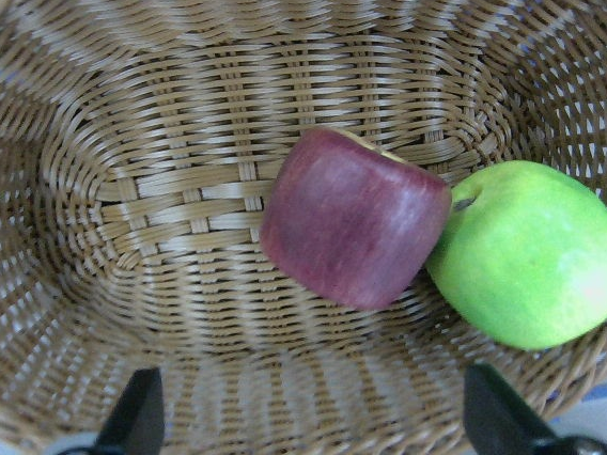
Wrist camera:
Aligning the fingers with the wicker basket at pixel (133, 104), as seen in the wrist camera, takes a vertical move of 0.095 metres up.
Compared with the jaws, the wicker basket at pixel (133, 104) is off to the left.
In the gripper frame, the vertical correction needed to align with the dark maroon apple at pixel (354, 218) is 0.046 metres up.
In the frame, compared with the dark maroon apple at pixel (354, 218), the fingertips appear lower.
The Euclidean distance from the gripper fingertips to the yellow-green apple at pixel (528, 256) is 0.109 metres.
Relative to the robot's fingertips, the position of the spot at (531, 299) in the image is higher.
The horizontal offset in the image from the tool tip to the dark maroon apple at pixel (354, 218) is 0.020 metres to the right.
